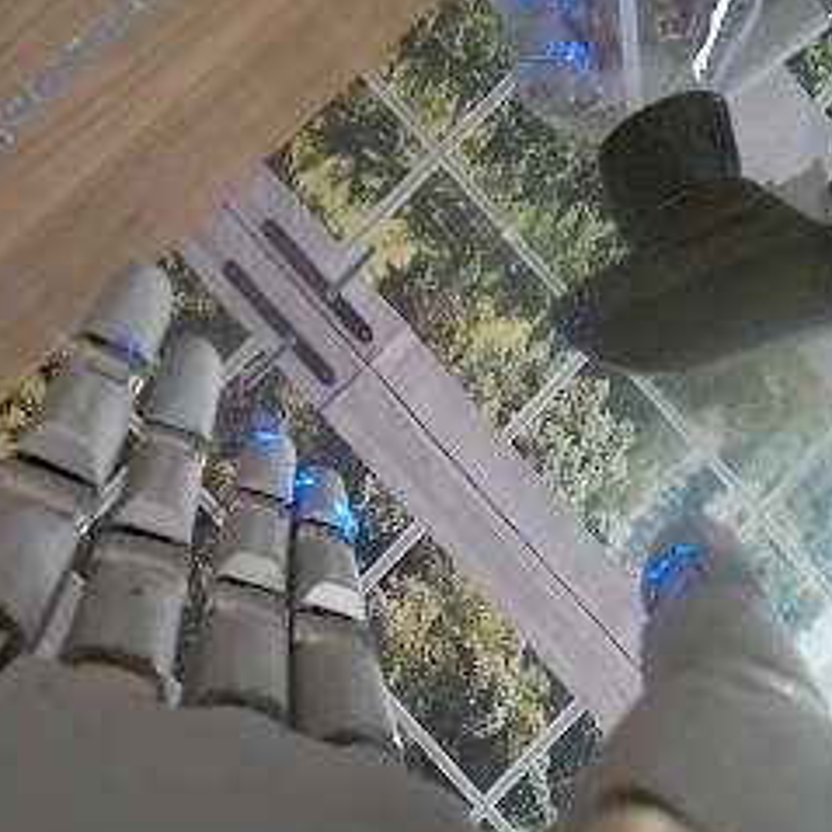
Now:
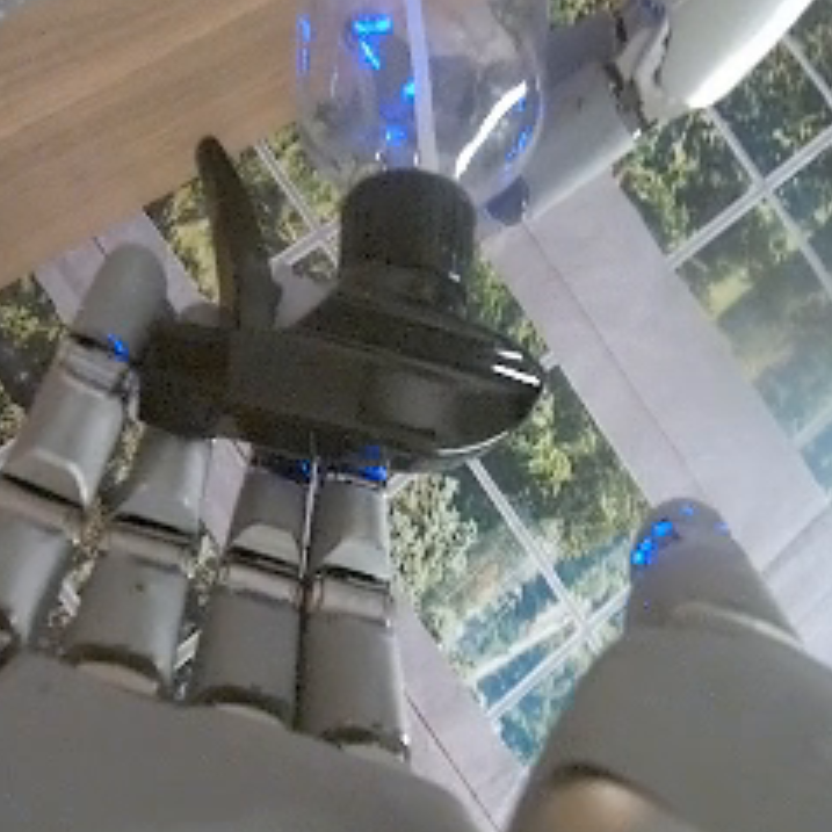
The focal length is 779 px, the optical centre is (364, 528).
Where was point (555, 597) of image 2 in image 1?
[723, 485]
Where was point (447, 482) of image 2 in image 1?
[598, 384]
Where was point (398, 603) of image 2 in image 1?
[561, 512]
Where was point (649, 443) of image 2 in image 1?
hidden
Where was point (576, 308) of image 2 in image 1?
hidden
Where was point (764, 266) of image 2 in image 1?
out of view
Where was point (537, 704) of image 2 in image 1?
hidden
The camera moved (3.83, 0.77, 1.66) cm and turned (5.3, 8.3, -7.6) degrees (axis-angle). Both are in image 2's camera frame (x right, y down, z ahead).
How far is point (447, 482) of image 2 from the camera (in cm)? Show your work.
Same point in image 1: (598, 384)
Lens distortion: small, but non-square pixels can throw off triangulation
Depth by eye ≈ 66.8 cm
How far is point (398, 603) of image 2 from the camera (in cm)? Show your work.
Same point in image 1: (561, 512)
Lens distortion: small
Without the rotation = (561, 512) rotated by (-5.3, -8.3, 7.6) degrees = (441, 602)
Parallax in x = 441 - 398 = 43 px
Pixels from centre = 441 - 364 = 77 px
Depth = (focal length · move right - pixels from centre · move ahead) / parallax = (779 · 3.83 - 77 · 1.66) / 43 = (2983.57 - 127.82) / 43 = 2855.75 / 43 = 66.4 cm
